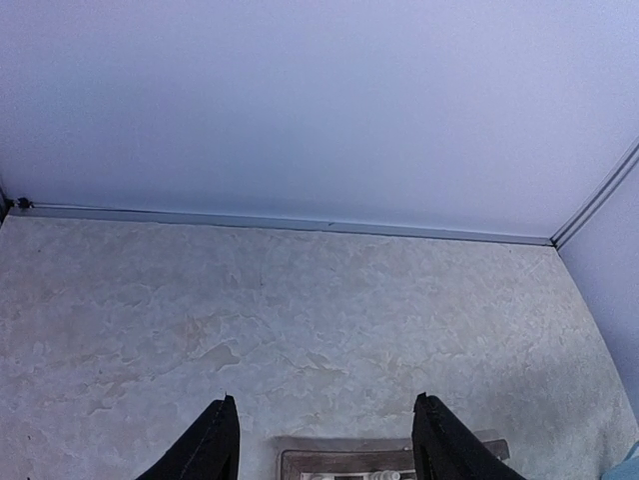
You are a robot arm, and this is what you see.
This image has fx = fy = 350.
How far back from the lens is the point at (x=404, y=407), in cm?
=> around 38.5cm
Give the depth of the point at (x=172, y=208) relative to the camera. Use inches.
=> around 19.3in
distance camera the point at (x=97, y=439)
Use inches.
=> around 10.2in
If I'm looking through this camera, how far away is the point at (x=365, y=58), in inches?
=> around 14.7in
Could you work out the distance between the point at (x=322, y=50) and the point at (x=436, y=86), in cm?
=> around 16.1cm
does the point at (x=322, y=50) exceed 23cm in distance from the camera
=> yes
